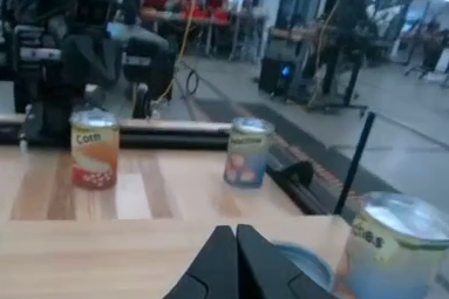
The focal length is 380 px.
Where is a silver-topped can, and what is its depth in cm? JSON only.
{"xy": [252, 130], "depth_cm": 60.2}
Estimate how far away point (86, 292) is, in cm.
30.1
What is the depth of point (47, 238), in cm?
36.7
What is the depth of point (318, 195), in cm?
61.3
